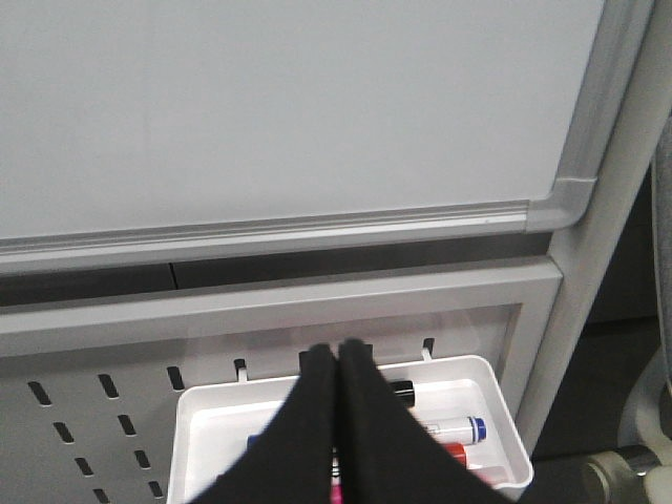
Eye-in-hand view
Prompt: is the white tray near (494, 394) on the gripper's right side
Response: Yes.

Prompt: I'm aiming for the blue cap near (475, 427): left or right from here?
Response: Right.

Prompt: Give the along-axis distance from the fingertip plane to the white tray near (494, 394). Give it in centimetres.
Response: 17 centimetres.

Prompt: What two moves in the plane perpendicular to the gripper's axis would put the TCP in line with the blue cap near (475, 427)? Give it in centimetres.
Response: Right by 8 centimetres, then down by 15 centimetres.

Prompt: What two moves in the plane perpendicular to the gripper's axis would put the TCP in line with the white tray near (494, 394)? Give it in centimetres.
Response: Right by 10 centimetres, then down by 13 centimetres.

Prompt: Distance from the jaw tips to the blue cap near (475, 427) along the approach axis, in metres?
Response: 0.15 metres.

